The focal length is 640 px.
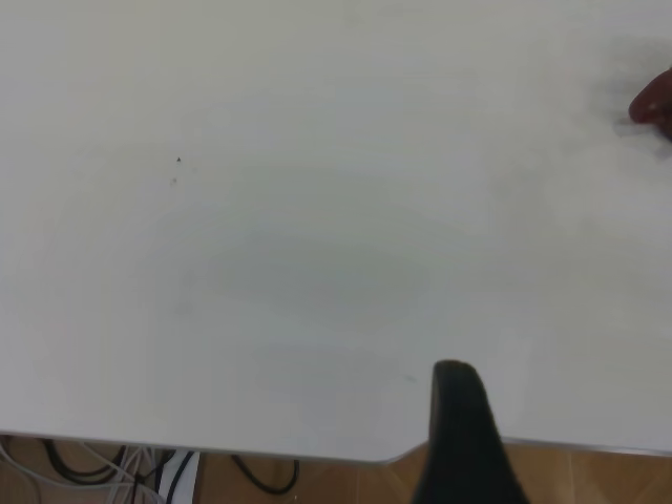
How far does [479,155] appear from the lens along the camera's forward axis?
0.562m

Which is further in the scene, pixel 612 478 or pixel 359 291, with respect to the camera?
pixel 612 478

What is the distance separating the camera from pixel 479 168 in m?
0.556

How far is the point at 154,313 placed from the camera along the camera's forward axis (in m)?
0.486

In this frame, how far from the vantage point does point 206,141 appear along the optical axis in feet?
1.822

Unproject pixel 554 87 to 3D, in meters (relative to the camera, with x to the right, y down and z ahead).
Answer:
(0.196, -0.159, 0.599)

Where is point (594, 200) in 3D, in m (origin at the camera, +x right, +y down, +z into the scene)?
(0.213, -0.051, 0.548)

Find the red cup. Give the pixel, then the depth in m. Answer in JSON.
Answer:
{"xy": [655, 104], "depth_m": 0.543}

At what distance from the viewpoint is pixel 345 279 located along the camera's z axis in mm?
505

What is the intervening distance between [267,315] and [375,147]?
0.180 metres

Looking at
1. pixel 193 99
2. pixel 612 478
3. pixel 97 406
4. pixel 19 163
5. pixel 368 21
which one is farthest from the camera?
pixel 612 478

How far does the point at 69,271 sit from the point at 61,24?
257 mm

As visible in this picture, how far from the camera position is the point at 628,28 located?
63.5 cm

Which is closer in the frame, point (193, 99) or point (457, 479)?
point (457, 479)

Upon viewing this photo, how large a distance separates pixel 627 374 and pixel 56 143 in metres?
0.493

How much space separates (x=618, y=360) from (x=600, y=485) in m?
0.938

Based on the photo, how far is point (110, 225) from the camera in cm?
51.7

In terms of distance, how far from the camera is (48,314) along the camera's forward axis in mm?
483
